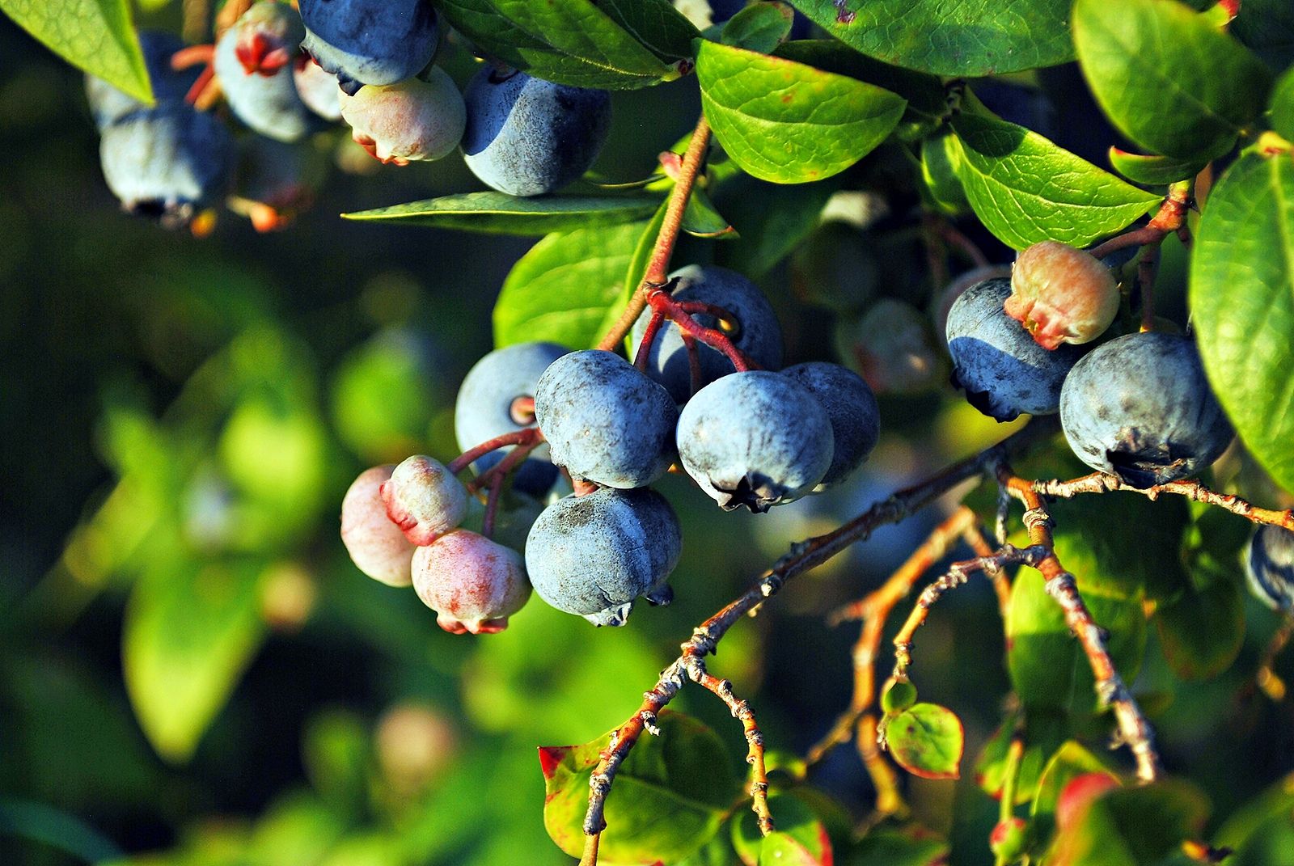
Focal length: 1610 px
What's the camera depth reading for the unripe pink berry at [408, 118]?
about 0.145 m

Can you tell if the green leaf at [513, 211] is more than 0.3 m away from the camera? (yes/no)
no

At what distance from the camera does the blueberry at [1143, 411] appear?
about 0.129 m

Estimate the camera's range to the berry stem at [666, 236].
about 0.146 m

